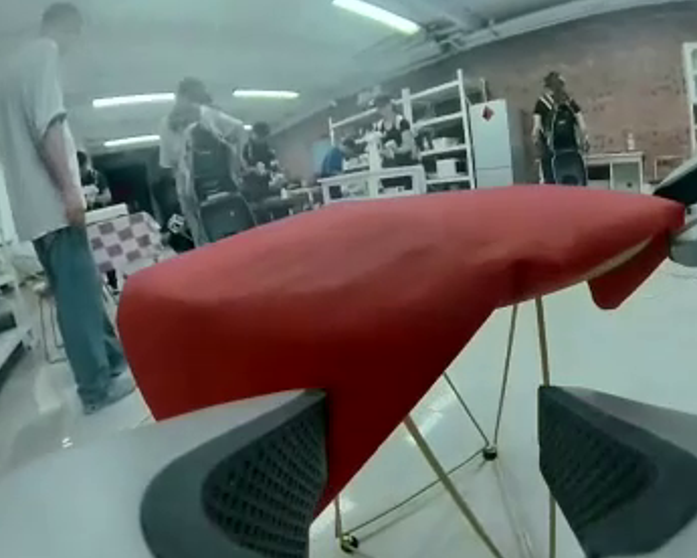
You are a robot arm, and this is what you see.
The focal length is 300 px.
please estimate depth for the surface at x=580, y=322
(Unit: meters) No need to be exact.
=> about 1.16 m
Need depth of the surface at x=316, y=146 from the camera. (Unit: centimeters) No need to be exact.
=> about 611 cm
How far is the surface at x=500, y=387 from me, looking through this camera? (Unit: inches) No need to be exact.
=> about 37 in
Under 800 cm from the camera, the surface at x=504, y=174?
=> yes
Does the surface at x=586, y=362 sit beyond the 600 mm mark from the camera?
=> yes
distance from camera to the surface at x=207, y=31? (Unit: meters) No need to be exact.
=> about 3.13 m
